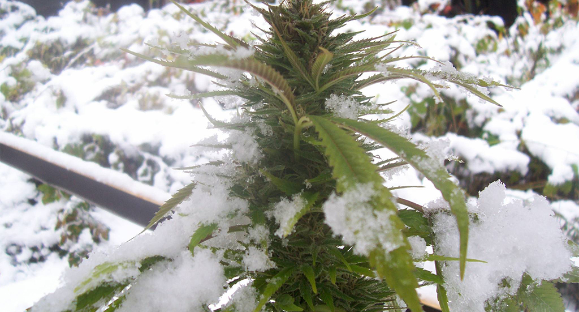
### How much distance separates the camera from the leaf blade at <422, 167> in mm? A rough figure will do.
174 mm

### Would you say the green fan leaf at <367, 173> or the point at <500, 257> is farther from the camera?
the point at <500, 257>

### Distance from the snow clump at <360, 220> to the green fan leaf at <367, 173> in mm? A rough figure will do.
21 mm

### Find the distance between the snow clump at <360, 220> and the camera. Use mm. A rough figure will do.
165 mm

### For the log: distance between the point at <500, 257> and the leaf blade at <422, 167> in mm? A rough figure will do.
100 mm

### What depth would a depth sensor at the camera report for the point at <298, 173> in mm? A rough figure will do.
249 mm

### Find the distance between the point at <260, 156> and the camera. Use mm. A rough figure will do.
252 mm

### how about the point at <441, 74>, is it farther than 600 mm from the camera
no

